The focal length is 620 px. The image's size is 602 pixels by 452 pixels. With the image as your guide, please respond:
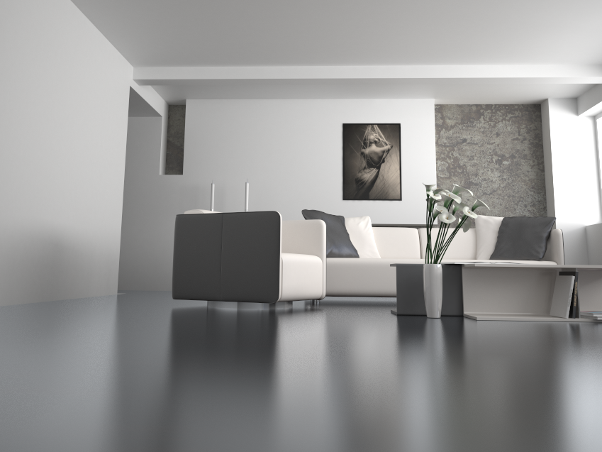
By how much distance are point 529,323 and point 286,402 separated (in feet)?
8.33

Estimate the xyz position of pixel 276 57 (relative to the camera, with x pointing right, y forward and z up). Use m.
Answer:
(-0.26, 6.50, 1.79)

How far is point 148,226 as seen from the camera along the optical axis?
26.4 ft

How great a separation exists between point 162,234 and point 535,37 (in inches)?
195

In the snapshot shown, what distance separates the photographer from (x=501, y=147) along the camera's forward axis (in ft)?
27.0

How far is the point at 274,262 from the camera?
420cm

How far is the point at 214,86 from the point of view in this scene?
7.55 meters

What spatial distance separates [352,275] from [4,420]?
4.49m

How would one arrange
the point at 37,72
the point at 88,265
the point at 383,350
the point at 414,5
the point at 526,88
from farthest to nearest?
the point at 526,88 → the point at 88,265 → the point at 414,5 → the point at 37,72 → the point at 383,350

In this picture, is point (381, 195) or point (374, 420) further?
point (381, 195)

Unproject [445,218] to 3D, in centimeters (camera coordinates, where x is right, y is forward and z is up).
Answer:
(82, 359, 5)

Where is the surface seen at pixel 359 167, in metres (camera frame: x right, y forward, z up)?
(0.74, 7.99, 0.75)

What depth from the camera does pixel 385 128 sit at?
26.3ft

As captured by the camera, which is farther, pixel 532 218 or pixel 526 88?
pixel 526 88

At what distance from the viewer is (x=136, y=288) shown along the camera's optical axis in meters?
7.99

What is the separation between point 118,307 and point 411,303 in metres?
1.95

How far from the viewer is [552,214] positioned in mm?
7964

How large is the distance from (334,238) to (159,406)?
4.54 meters

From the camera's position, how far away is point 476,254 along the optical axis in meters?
5.99

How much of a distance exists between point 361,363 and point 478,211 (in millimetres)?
6738

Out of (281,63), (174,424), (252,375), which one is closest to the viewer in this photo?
(174,424)

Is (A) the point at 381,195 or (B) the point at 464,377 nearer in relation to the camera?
(B) the point at 464,377

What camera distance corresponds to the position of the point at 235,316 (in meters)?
3.57
